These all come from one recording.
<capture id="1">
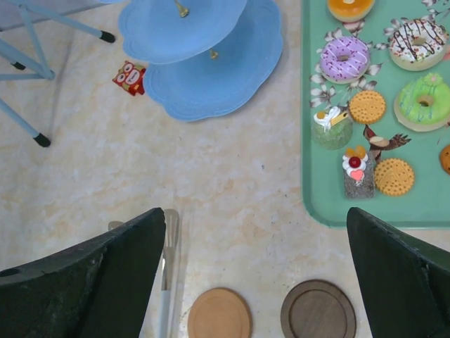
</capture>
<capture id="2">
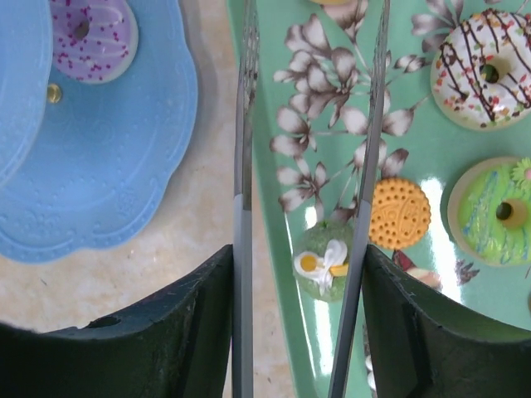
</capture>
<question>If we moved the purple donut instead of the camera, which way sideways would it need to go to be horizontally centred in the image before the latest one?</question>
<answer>left</answer>
